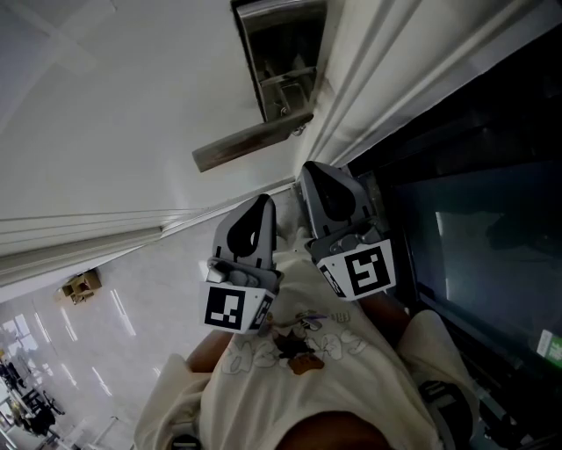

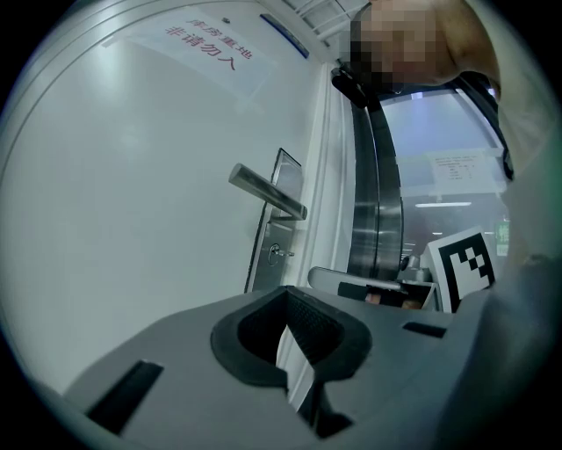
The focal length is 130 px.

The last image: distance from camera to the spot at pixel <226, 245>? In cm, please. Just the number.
17.5
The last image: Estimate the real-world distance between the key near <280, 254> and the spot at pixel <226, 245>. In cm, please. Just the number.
9.5
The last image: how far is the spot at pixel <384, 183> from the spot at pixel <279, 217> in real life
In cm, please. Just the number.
74.0
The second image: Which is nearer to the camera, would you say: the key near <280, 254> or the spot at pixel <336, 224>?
key near <280, 254>
